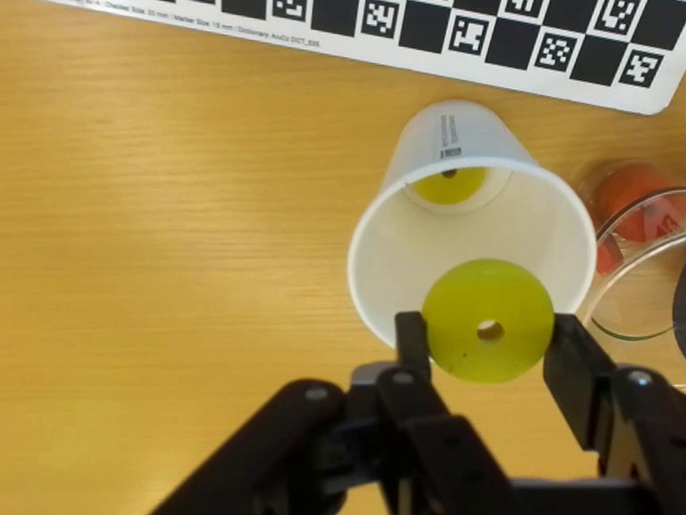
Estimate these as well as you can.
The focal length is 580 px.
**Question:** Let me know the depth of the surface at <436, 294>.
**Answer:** 15.9 cm

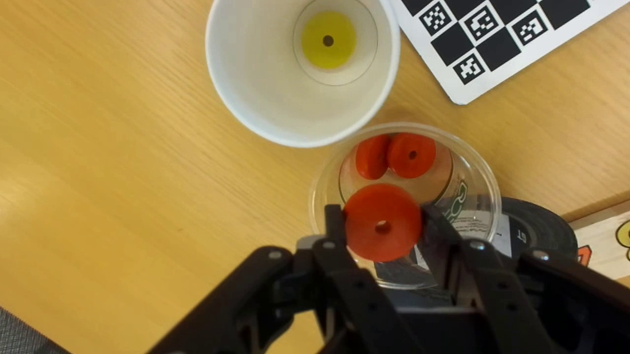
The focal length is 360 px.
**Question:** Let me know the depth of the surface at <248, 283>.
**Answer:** 10.3 cm

